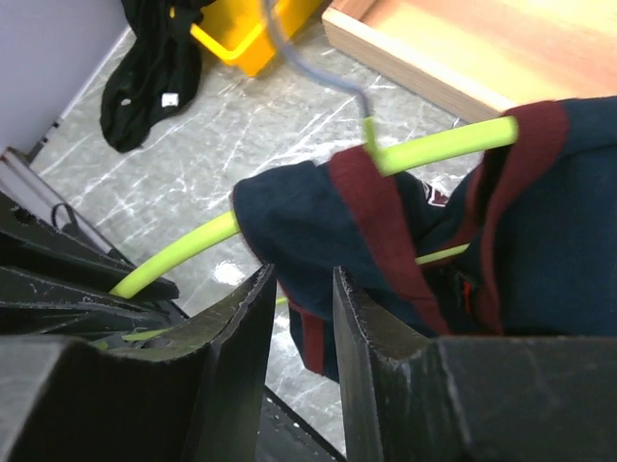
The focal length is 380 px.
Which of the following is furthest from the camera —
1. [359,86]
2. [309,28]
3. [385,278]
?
[309,28]

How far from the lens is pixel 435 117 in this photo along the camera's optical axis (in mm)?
432

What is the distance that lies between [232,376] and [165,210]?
0.464m

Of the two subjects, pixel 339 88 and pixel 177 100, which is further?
pixel 177 100

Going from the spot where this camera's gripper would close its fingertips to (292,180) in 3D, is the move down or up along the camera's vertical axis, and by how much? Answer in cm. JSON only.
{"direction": "up", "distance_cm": 3.6}

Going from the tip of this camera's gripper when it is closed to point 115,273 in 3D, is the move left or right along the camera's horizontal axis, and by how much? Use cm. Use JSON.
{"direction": "left", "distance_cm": 9.5}

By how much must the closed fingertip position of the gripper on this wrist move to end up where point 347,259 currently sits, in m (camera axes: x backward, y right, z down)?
(-0.009, 0.019, -0.006)

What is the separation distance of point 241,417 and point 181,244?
0.322ft

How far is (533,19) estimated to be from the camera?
422mm

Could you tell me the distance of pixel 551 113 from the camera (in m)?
0.124

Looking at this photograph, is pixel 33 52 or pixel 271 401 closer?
pixel 271 401

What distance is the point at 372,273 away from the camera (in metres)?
0.164

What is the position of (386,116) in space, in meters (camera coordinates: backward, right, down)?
(-0.448, 0.083, -0.133)

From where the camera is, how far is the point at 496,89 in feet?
1.364

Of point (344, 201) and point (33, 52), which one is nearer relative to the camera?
point (344, 201)

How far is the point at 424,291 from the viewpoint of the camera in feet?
0.578

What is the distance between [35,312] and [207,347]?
0.148 meters

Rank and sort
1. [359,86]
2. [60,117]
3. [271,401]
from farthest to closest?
[60,117] → [359,86] → [271,401]

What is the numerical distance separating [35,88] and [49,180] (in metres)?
0.147

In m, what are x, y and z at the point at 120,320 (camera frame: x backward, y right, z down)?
(-0.190, -0.099, 0.047)

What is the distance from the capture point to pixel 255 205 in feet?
0.464

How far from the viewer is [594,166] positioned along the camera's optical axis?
5.33 inches

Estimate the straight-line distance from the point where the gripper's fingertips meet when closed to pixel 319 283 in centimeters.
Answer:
2.7

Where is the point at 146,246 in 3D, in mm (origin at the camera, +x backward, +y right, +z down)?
(-495, -223, 24)

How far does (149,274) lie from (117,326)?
4.2 centimetres

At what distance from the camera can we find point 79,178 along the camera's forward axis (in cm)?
54.9

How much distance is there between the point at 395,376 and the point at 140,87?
578 millimetres
